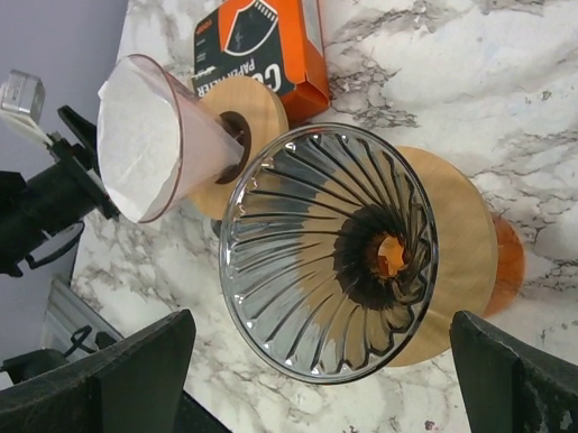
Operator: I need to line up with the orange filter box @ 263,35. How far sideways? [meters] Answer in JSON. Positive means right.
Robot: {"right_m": -0.064}
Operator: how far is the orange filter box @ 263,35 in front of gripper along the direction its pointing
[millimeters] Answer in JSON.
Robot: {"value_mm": 356}
